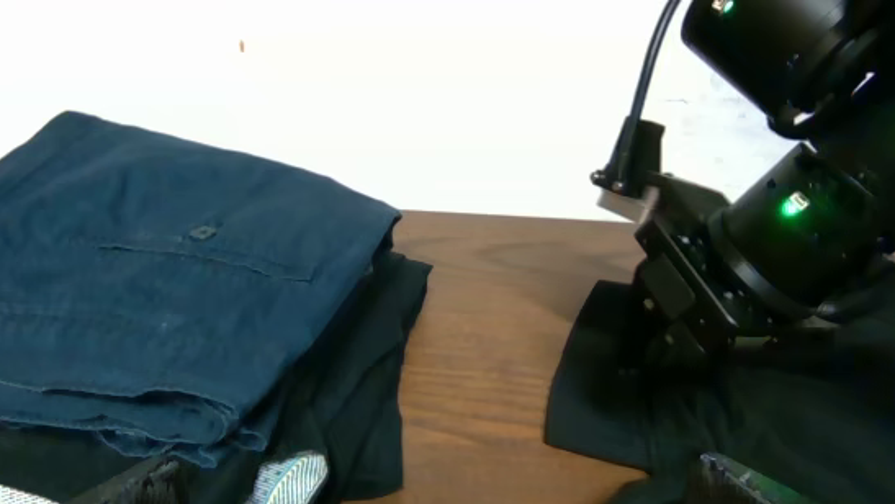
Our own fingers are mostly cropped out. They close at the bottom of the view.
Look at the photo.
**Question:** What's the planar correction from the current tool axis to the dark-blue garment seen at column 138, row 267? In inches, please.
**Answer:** 6.0 inches left / 1.3 inches down.

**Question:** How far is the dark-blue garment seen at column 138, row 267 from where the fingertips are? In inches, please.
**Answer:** About 9.3 inches.

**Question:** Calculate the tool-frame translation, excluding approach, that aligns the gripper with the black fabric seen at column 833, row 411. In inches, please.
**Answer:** 10.4 inches right / 6.0 inches down.

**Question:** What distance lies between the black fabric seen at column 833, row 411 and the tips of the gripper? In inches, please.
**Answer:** About 14.6 inches.

